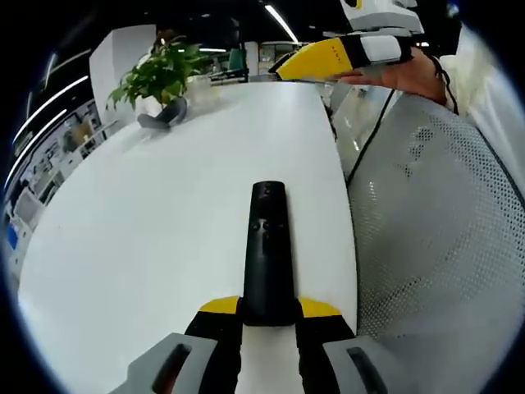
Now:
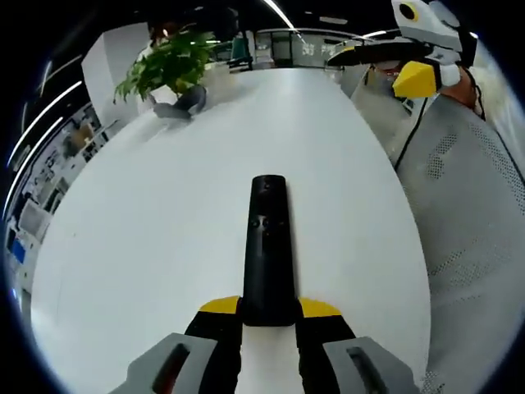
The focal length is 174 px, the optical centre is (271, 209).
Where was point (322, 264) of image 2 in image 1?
[225, 274]
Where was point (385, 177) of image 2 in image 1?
[330, 189]
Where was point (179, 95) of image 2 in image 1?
[163, 106]
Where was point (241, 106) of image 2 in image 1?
[215, 119]
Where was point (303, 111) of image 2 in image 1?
[270, 123]
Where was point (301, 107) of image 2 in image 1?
[269, 119]
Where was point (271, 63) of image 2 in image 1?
[270, 76]
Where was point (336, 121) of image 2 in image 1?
[299, 132]
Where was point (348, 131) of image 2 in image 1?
[306, 143]
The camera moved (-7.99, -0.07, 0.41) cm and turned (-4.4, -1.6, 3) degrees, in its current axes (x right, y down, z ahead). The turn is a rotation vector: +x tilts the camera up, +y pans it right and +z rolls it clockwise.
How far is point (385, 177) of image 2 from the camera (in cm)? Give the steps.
In image 1: (330, 189)
Lens distortion: too large to triangulate
Depth by eye ~ 20.2 cm
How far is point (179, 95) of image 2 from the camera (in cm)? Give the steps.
In image 1: (163, 106)
Lens distortion: too large to triangulate
Depth by eye ~ 41.5 cm
